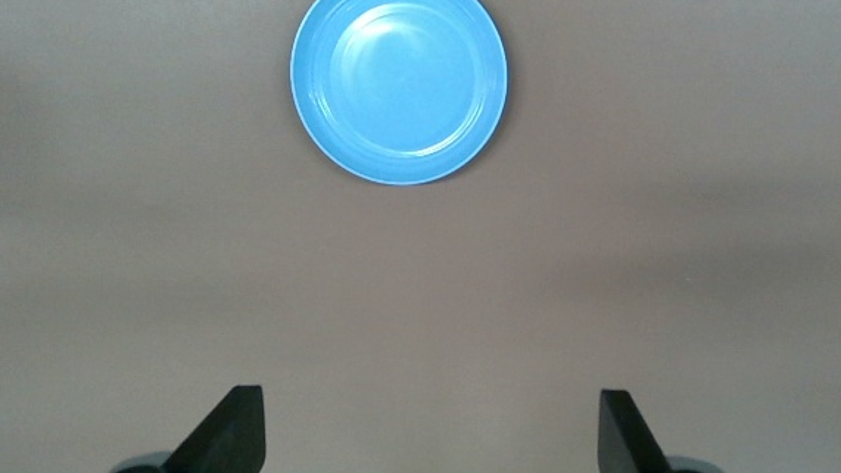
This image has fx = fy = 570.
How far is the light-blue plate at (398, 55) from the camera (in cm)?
53.2
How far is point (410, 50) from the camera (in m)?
0.533
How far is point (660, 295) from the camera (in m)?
0.596
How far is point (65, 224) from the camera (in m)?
0.583
